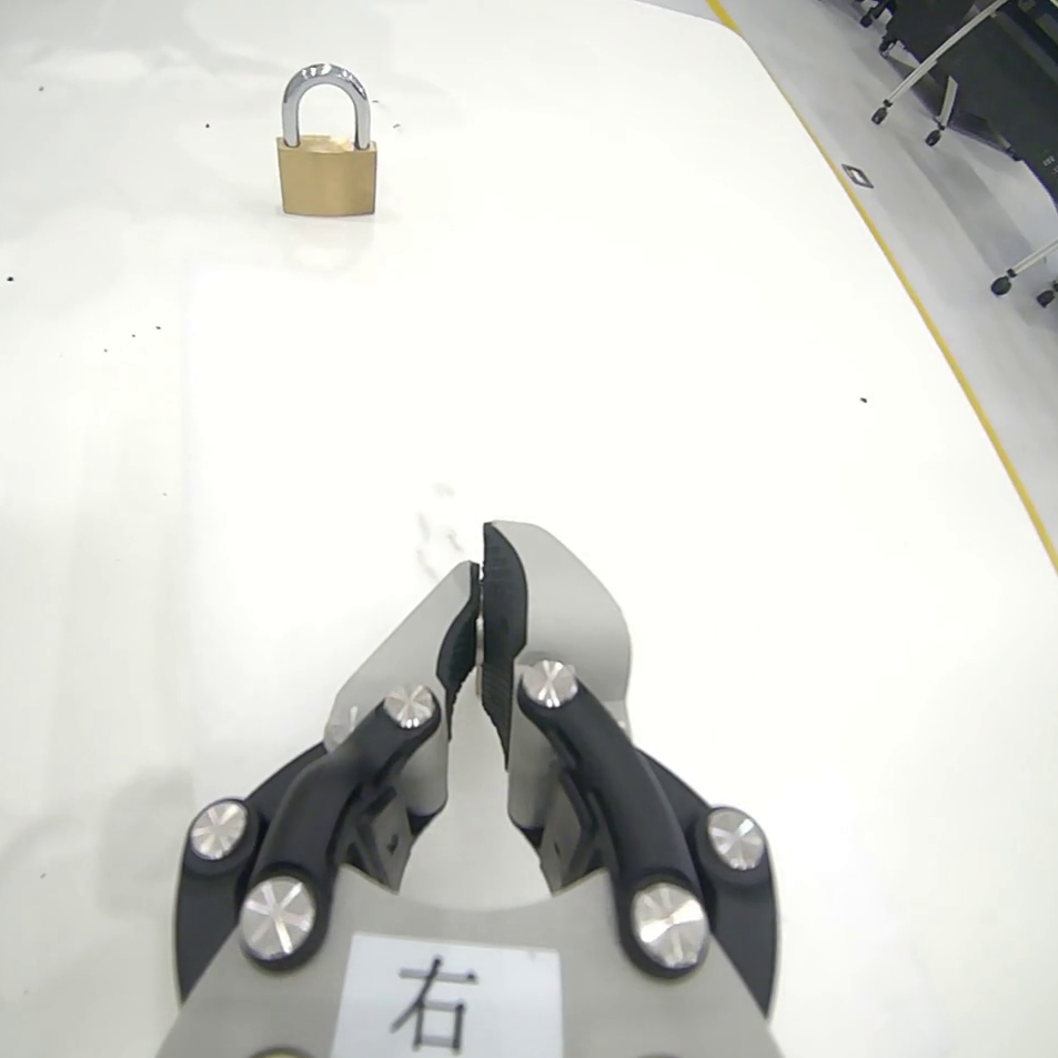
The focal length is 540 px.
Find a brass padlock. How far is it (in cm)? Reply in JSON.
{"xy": [328, 177], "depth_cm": 24.0}
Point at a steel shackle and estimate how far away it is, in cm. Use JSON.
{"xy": [318, 74], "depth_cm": 21.3}
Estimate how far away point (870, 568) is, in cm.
24.4
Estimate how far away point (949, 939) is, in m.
0.186
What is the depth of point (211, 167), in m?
0.261
